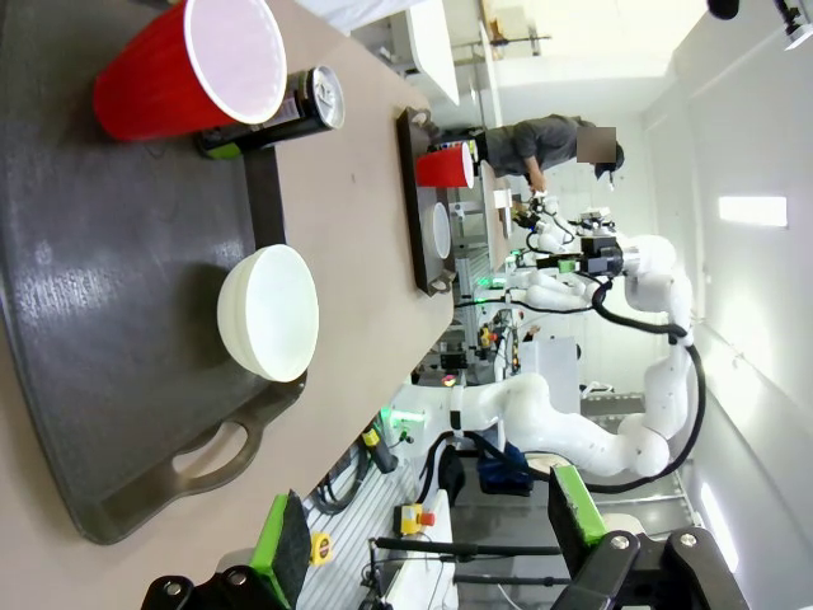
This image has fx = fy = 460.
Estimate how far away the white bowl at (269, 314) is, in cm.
35.5
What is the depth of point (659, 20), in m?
3.034
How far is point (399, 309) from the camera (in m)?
0.813
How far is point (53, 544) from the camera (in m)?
0.203
